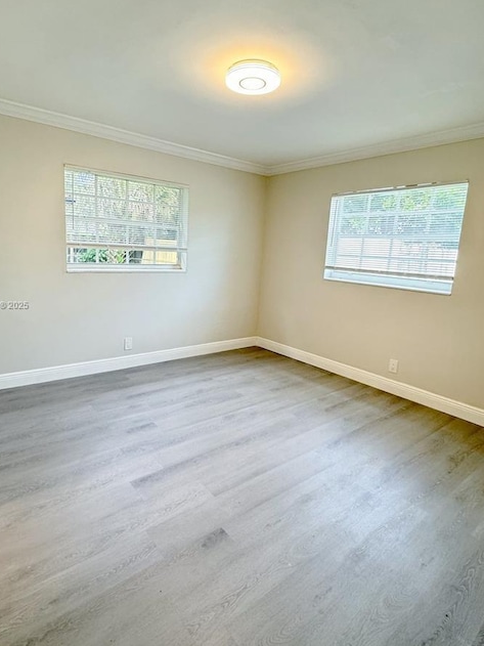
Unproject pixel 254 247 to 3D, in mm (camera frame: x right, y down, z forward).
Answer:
(152, -1080, 4775)

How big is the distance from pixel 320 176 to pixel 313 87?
1924 mm

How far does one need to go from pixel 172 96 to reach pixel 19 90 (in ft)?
3.81

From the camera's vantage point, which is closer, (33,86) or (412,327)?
(33,86)

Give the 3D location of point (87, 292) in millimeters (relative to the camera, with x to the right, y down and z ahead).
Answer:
(-1597, -328, 3420)

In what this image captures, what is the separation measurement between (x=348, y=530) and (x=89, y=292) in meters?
2.98

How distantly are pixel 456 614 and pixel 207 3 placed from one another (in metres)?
2.79

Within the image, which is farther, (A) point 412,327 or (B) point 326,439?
(A) point 412,327

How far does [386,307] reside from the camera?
3639 mm

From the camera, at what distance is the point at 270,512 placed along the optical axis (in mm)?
1922

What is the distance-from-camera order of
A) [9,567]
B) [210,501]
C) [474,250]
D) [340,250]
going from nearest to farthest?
1. [9,567]
2. [210,501]
3. [474,250]
4. [340,250]

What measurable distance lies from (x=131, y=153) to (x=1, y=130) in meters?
1.15

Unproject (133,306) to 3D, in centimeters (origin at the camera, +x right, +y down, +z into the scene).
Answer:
(-123, -20, 378)

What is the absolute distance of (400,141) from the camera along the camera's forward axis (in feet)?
10.7

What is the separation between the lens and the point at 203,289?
14.3 ft

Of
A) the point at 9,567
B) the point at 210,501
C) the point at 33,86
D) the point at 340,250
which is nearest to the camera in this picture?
the point at 9,567

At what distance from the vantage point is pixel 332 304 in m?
4.12

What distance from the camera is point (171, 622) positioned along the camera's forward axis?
1332mm

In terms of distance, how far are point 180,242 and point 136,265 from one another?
0.63 meters

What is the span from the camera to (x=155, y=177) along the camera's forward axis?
363 cm

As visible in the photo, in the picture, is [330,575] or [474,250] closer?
[330,575]

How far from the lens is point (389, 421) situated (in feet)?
10.0

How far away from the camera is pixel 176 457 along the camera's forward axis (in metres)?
2.31
